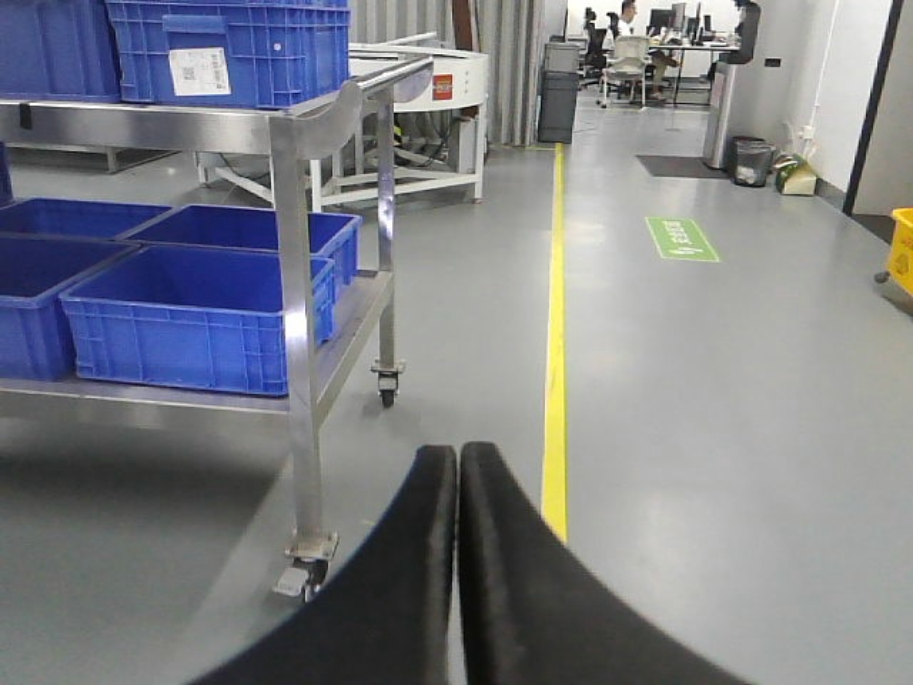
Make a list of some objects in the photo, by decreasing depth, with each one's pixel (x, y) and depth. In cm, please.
1. blue plastic crate: [33, 216]; 183.2 cm
2. blue plastic crate: [334, 237]; 160.8 cm
3. blue plastic crate: [34, 331]; 126.5 cm
4. blue plastic crate: [170, 316]; 124.4 cm
5. blue plastic crate: [50, 49]; 117.2 cm
6. blue plastic crate: [220, 53]; 114.9 cm
7. stainless steel table: [317, 127]; 100.9 cm

